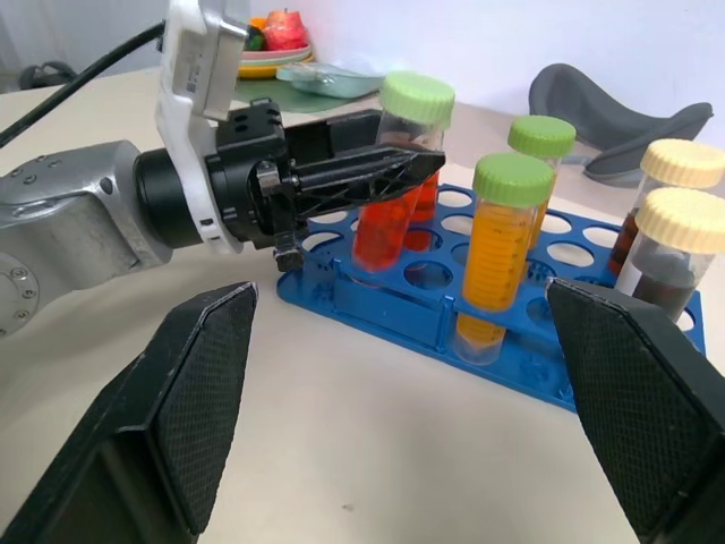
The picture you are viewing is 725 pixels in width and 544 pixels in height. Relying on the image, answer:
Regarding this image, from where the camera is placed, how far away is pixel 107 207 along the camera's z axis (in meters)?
0.190

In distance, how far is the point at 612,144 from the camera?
515mm

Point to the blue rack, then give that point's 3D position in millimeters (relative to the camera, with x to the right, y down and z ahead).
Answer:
(532, 360), at (97, 51, 246)

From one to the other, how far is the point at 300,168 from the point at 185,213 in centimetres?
5.7

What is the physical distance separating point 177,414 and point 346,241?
0.741 ft

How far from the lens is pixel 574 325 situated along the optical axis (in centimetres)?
8.9

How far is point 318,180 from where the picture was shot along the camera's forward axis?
0.194m

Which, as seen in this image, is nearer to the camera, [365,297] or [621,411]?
[621,411]

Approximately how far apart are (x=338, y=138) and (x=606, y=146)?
41.1cm

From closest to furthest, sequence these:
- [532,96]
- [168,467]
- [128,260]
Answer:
1. [168,467]
2. [128,260]
3. [532,96]

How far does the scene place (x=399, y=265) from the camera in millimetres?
265

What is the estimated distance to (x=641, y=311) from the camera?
0.241 feet

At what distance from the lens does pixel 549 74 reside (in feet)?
1.750

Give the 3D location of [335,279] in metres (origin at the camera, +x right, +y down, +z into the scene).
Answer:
(-0.012, 0.006, 0.264)

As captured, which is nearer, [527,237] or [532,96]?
[527,237]

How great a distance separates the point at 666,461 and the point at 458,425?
0.566 feet

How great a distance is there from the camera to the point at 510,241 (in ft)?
0.698

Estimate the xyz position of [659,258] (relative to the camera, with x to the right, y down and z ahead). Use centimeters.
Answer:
(13.0, -0.4, 19.1)
